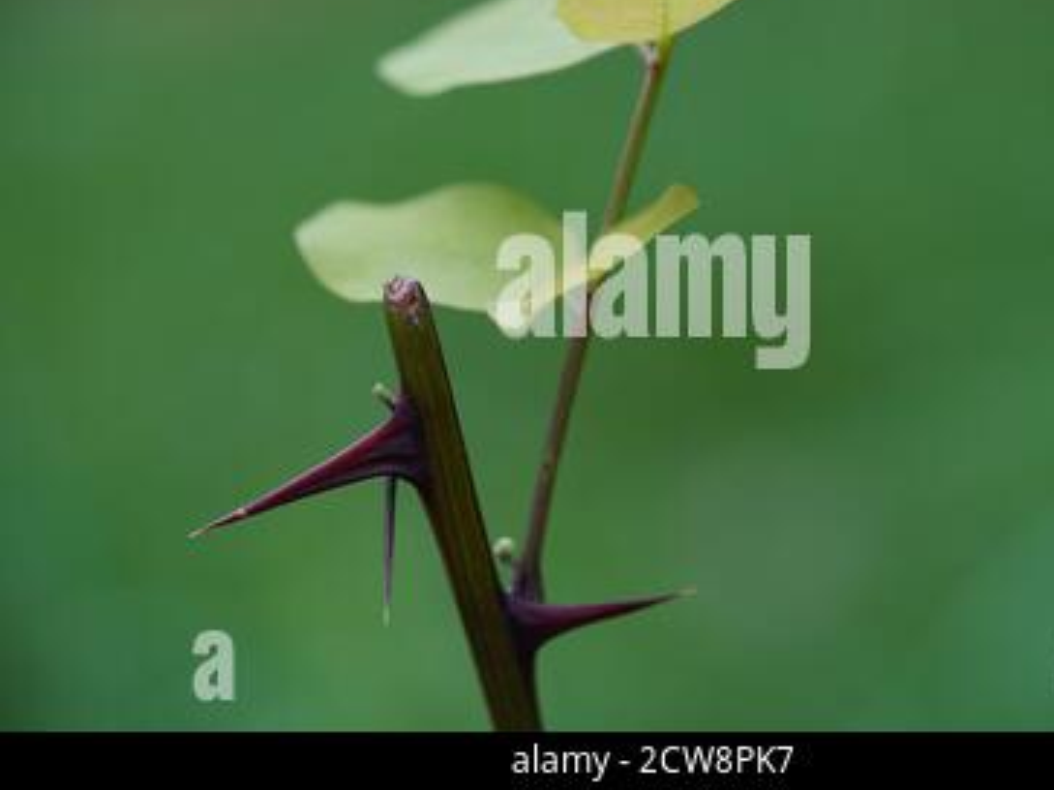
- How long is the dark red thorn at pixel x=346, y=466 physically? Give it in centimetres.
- 1.7cm
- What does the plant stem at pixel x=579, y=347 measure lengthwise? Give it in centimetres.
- 4.0cm
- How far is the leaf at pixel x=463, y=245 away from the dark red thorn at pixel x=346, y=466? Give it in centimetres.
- 1.9cm
